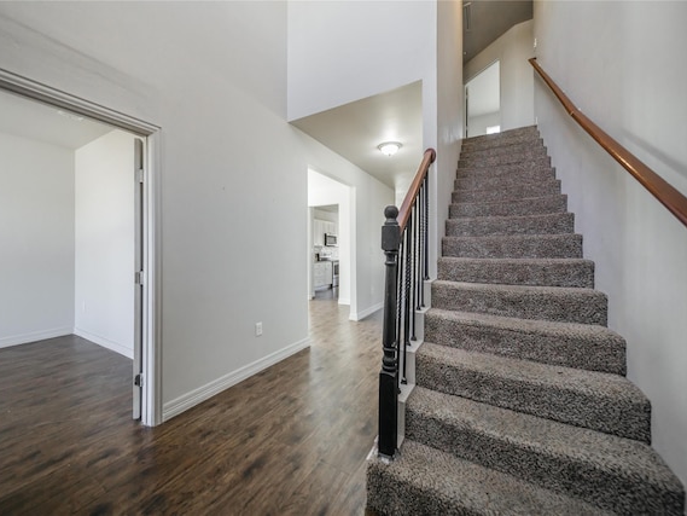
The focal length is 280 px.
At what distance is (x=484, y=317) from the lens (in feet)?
5.79

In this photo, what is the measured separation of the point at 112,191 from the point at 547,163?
4.88m

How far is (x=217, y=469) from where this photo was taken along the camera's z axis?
60.0 inches

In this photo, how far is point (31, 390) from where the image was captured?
7.58ft

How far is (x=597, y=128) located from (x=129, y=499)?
292 centimetres

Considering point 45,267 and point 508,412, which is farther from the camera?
point 45,267

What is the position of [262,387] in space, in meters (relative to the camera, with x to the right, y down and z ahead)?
(-0.72, 1.13, 2.45)

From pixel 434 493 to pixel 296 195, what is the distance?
9.33 ft

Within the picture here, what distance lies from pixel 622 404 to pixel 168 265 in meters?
2.55

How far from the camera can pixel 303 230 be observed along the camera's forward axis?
3390 mm

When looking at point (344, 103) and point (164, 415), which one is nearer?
point (164, 415)

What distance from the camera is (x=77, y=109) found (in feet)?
4.93

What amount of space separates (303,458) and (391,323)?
1.04m

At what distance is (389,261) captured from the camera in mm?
1287

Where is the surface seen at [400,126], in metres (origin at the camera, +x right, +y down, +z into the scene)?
(0.64, -1.52, 3.30)

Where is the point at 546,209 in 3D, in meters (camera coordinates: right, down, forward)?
(1.63, -0.39, 2.38)

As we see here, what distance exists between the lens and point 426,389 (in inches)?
60.9

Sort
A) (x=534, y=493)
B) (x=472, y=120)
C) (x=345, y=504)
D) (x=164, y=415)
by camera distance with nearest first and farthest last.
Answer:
(x=534, y=493) → (x=345, y=504) → (x=164, y=415) → (x=472, y=120)

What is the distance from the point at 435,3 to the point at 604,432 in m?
3.06

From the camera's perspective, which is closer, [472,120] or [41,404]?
[41,404]

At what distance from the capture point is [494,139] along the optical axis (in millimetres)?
3465

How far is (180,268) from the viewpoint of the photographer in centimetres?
203

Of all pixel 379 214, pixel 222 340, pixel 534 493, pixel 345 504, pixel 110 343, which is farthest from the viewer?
pixel 379 214
